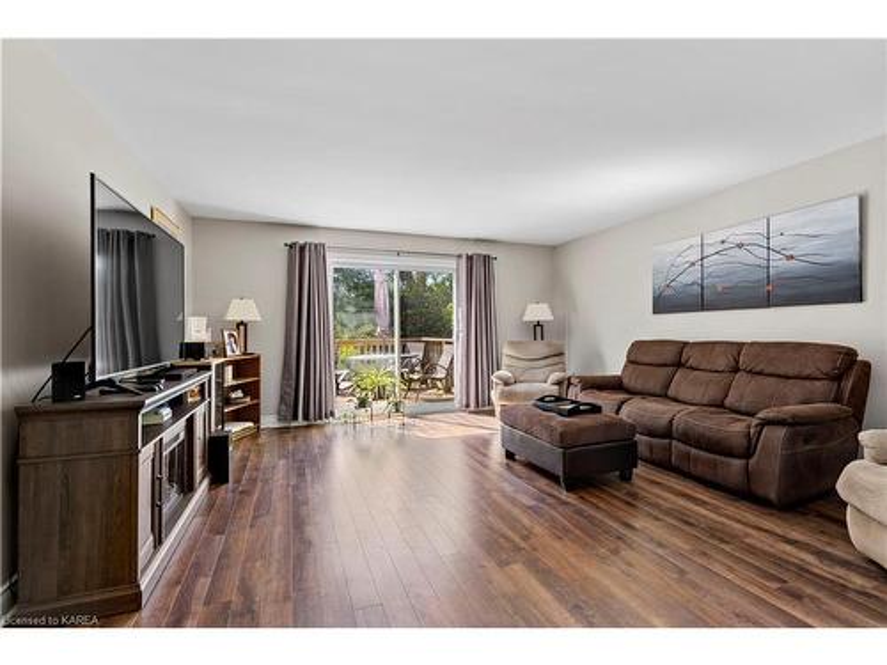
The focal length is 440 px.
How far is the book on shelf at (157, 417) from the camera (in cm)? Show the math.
Endpoints: (142, 422), (172, 412)
True size ≈ 15.6 cm
Size in pixels = √((172 - 142)² + (422 - 412)²) = 32 px
Depth = focal length · true size / size in pixels = 440 · 15.6 / 32 = 214.5 cm
